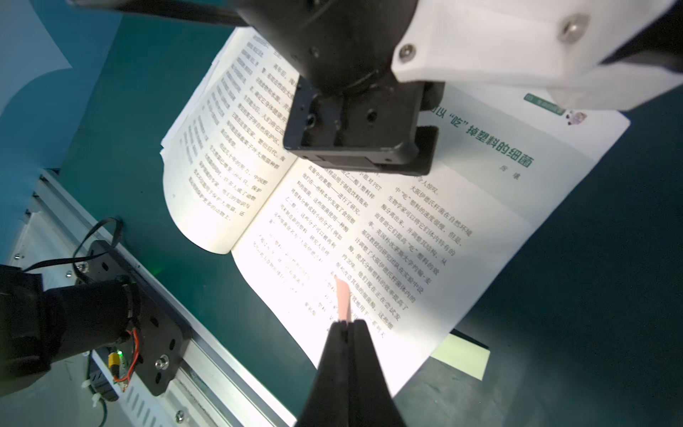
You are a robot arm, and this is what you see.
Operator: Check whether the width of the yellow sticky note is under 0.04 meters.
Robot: yes
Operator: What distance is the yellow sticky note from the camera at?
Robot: approx. 0.164 meters
